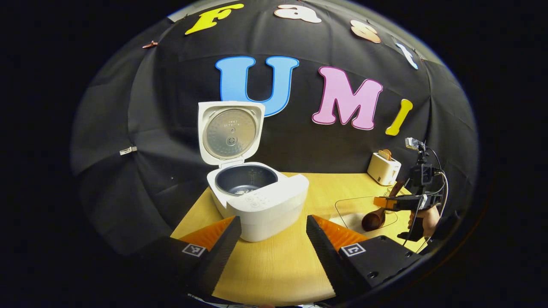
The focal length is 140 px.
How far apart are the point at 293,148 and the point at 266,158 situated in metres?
0.146

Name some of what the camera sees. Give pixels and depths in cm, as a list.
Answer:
- cooker (257, 201): 27.5 cm

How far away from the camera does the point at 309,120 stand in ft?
1.875

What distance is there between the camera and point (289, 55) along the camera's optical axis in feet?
1.322

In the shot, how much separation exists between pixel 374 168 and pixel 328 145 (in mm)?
391

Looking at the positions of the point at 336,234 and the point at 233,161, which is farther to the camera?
the point at 233,161

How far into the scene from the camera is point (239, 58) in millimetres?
401

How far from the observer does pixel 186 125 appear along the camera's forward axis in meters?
0.551

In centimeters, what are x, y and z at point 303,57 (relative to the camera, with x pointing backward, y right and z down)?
(-40.7, 12.0, -46.7)

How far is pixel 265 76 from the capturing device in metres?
0.456

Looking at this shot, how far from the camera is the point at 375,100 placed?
0.487m

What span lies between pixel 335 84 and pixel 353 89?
97mm

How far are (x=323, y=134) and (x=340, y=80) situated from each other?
1.009ft

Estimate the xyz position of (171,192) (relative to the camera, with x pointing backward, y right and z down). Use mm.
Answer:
(-607, -592, 224)

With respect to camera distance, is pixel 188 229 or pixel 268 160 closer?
pixel 188 229

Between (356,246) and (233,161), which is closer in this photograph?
(356,246)

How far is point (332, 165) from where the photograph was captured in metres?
0.716

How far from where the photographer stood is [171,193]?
610 millimetres
